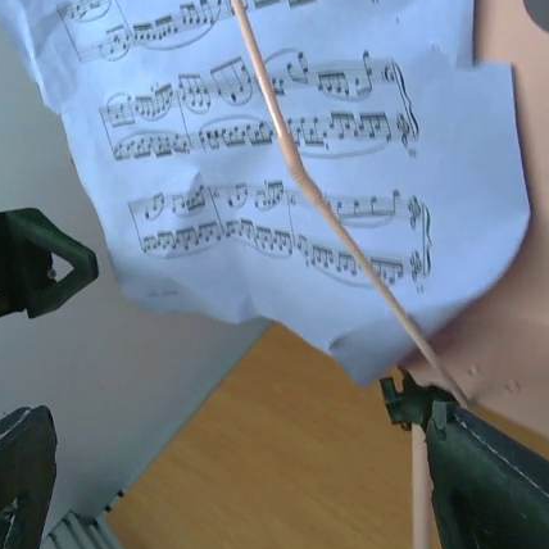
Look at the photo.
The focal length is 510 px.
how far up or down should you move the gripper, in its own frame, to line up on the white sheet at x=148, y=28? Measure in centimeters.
6.5 up
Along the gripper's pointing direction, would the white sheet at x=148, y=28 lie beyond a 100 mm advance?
Yes.
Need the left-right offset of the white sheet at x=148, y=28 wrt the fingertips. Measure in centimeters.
4.0 to the left
